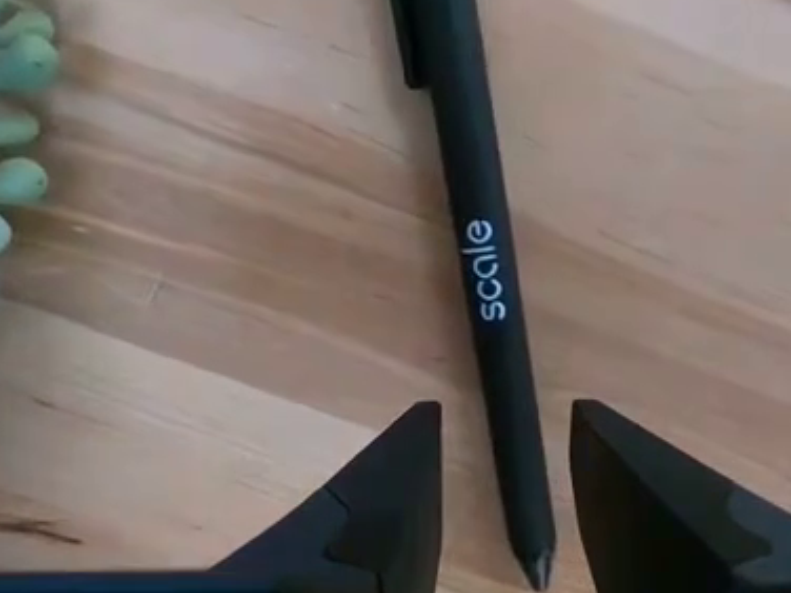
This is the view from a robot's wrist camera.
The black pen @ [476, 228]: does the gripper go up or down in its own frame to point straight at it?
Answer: Up
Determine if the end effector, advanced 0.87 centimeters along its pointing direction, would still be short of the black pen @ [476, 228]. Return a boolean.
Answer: True
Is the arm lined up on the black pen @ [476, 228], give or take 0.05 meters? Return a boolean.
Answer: True
